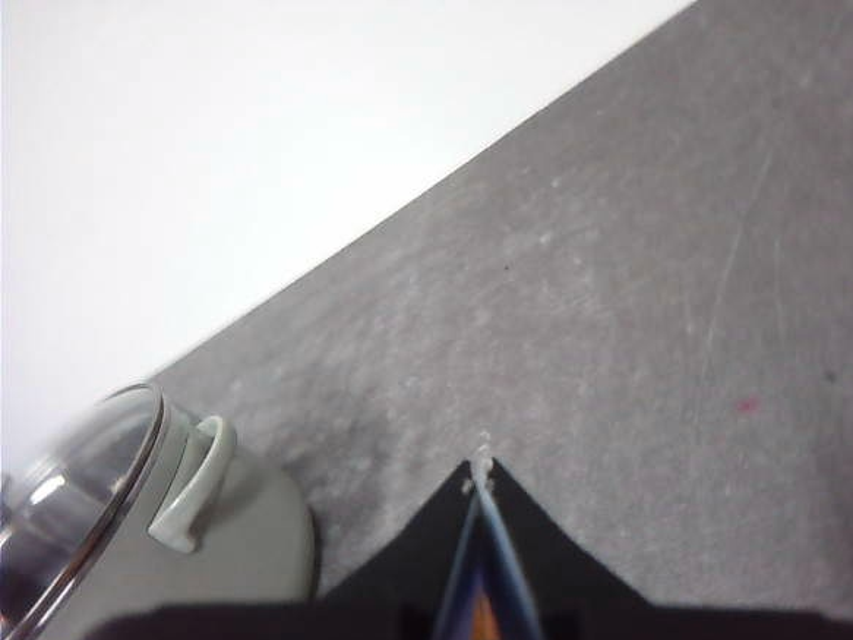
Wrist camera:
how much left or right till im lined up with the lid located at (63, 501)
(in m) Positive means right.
-0.285
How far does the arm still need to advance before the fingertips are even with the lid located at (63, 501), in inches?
10.7
